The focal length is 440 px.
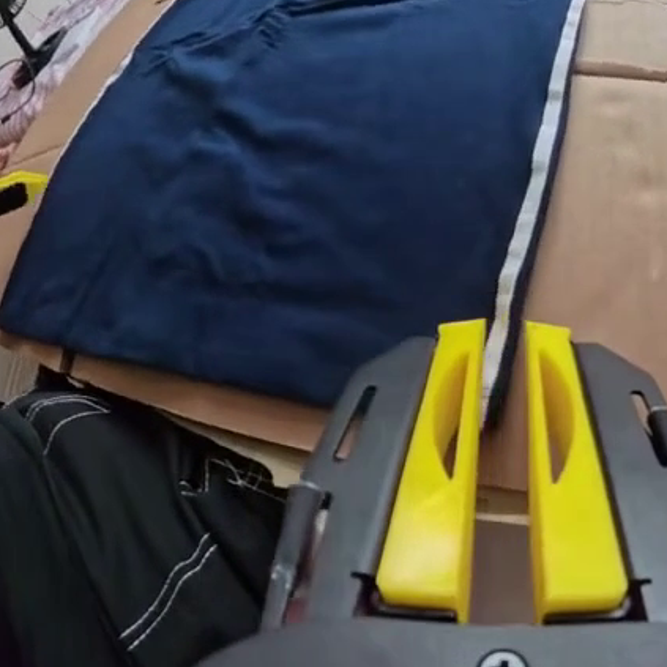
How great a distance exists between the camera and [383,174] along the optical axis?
25.9cm

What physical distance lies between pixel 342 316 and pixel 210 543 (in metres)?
0.16

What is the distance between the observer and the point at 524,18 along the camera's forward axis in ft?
0.84

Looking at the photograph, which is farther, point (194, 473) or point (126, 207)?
point (126, 207)

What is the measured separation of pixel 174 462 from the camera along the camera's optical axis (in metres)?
0.29

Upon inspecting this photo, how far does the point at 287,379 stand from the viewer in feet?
0.80

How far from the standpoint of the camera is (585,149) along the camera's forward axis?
0.21 m

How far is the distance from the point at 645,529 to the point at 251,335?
23.5 centimetres

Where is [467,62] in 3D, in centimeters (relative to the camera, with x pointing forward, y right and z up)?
(26.2, 7.7, 18.6)

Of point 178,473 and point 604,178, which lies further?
point 178,473

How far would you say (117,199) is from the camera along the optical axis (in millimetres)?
396

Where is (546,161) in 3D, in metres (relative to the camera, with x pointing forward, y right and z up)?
(0.208, 0.109, 0.095)

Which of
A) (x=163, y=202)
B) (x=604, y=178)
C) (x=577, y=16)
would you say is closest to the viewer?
(x=604, y=178)

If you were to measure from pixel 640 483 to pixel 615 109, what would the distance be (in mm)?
244

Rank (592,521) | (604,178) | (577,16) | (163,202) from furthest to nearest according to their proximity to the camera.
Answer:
1. (163,202)
2. (577,16)
3. (604,178)
4. (592,521)

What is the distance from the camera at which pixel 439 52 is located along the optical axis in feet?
0.91

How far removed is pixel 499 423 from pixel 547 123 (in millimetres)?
171

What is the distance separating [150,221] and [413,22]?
0.26 m

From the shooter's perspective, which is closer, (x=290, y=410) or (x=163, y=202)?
(x=290, y=410)

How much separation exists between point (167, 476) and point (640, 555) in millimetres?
291

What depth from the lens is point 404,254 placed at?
234 mm

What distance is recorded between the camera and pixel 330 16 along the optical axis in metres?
0.35

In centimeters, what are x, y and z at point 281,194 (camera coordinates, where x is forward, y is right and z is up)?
(29.2, -3.7, 8.9)
